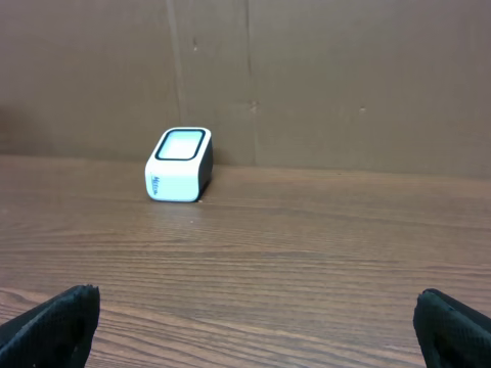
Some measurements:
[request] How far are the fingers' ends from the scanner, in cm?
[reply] 43.8 centimetres
